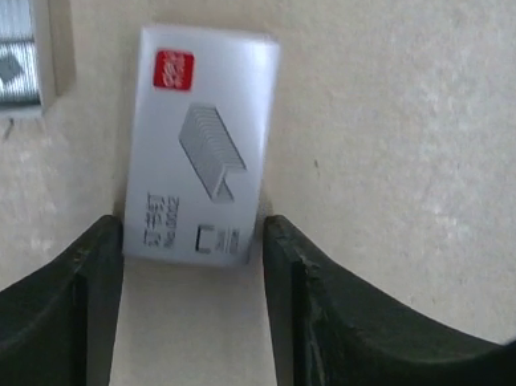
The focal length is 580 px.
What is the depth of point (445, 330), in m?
0.076
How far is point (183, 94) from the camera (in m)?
0.123
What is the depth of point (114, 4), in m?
0.135
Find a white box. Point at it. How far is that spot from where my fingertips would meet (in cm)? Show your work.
Where the fingertips would meet: at (192, 226), depth ≈ 15.0 cm
White box: at (206, 68), depth ≈ 12.1 cm
Forward = object depth - fingertip depth = 12.1 - 15.0 = -2.9 cm
Right of the fingertips ≈ 0.3 cm
Down from the fingertips ≈ -3.6 cm
Straight-line distance = √(forward² + right² + down²) = √((-2.9)² + 0.3² + (-3.6)²) = 4.6 cm
